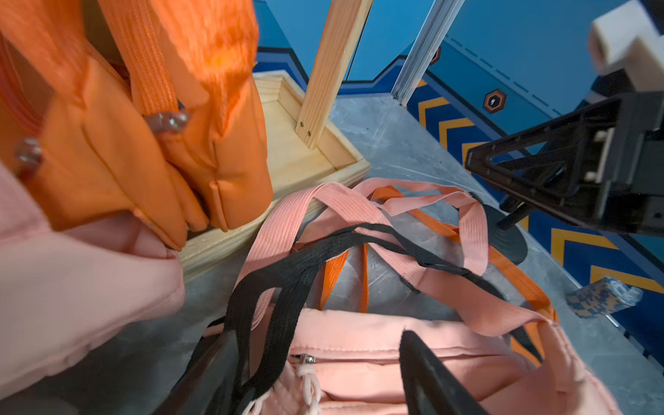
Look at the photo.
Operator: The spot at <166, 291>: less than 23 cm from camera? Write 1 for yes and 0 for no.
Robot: 1
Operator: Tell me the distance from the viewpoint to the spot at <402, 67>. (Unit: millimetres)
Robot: 676 mm.
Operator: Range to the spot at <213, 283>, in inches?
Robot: 10.1 in.
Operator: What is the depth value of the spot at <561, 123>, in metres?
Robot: 0.155 m.
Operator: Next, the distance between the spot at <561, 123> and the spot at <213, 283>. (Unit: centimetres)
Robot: 31.0 cm.
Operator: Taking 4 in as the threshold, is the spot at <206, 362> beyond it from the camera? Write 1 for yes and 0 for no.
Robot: 0
